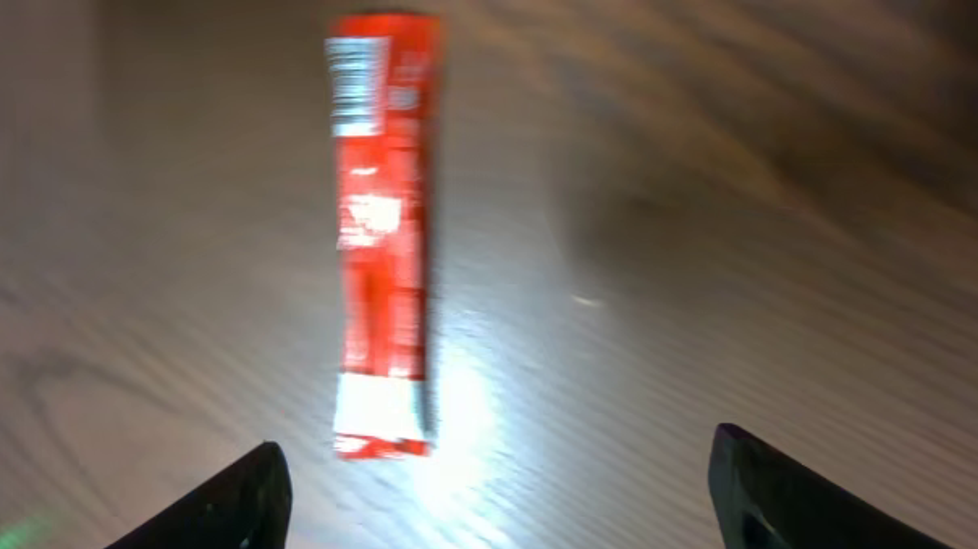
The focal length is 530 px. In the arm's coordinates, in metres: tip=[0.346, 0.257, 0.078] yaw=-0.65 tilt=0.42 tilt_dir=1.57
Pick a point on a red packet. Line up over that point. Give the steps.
Red packet: pixel (385, 46)
Going straight down, the gripper lands at: (553, 366)
Error right in the image ≈ -0.053 m
Error up in the image ≈ 0.105 m
Image right, in the arm's axes = (cos(yaw), sin(yaw)) = (cos(-0.65), sin(-0.65)) = (0.796, -0.605)
Image up, in the arm's axes = (-sin(yaw), cos(yaw)) = (0.605, 0.796)
Move = error right × image right + error up × image up = -0.053 × (0.796, -0.605) + 0.105 × (0.605, 0.796) = (0.021, 0.116) m
Target = tip + move = (0.346, 0.257) + (0.021, 0.116) = (0.367, 0.373) m
Length of the move = √(0.021² + 0.116²) = 0.118 m
Lined up before the move (within 0.02 m)? 0.118 ≥ 0.02, so no
